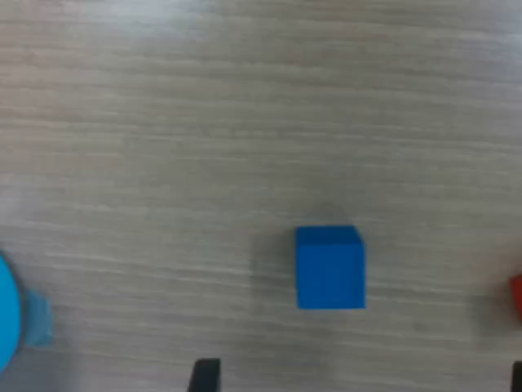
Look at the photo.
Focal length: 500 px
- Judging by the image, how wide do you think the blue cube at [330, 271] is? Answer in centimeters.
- around 2.5 centimeters
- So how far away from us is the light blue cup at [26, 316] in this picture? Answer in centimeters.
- around 21.8 centimeters
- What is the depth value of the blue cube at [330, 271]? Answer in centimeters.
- around 18.3 centimeters
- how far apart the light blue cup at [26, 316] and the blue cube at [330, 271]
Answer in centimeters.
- around 13.4 centimeters
